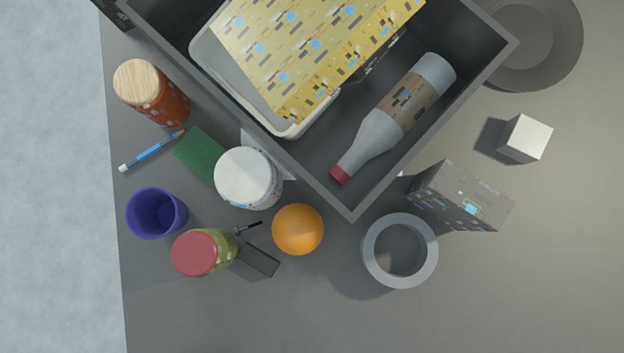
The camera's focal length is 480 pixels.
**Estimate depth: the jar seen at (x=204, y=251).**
58.6 cm

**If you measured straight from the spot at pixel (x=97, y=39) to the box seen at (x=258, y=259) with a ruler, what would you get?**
117.9 cm

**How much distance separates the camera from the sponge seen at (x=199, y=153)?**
72.2 cm

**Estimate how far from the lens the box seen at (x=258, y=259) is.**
70.9 cm

